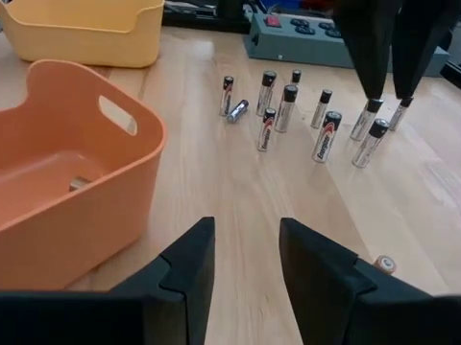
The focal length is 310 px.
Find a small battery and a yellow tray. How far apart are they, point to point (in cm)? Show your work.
Small battery: pixel (334, 116), depth ≈ 27.8 cm
Yellow tray: pixel (84, 32), depth ≈ 36.7 cm
Offset across the image ≈ 28.7 cm
Depth offset = 36.7 − 27.8 = 8.9 cm
Total distance = √(offset across the image² + depth offset²) = √(28.7² + 8.9²) = 30.0 cm
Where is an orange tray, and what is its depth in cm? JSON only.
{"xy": [10, 233], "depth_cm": 11.7}
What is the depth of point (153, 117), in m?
0.185
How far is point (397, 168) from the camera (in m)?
0.312
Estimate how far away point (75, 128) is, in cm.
25.0
